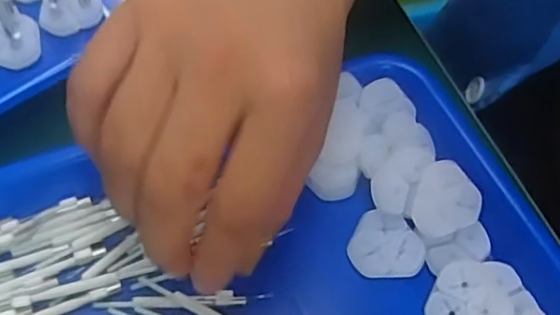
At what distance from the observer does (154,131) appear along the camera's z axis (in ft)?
0.677

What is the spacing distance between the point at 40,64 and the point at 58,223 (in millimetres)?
110

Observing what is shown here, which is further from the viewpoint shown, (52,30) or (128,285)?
(52,30)

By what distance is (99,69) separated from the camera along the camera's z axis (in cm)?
21.6

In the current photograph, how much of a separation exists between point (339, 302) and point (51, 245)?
0.473 ft

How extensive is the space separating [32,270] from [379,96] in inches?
7.82

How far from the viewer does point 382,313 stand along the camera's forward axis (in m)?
0.290

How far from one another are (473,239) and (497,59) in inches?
5.45

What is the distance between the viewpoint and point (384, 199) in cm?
29.5

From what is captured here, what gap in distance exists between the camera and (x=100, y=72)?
216mm

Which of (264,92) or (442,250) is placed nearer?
(264,92)

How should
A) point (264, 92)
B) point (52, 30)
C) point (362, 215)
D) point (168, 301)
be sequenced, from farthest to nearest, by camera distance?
point (52, 30)
point (362, 215)
point (168, 301)
point (264, 92)

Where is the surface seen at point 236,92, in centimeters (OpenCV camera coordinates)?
(-1.5, -2.2, 20.0)

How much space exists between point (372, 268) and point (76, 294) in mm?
141

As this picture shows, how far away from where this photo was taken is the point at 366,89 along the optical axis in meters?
0.323

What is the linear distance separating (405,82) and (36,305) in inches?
8.81

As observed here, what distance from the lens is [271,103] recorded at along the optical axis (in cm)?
20.1

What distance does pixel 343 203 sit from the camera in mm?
309

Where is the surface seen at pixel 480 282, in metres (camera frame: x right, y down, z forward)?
(0.093, 0.058, 0.270)

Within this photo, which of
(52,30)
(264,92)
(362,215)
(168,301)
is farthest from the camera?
(52,30)

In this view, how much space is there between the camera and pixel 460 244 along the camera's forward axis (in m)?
0.297

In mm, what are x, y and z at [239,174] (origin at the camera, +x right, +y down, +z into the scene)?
(-14, 6, 202)

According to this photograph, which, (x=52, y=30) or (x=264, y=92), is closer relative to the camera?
(x=264, y=92)
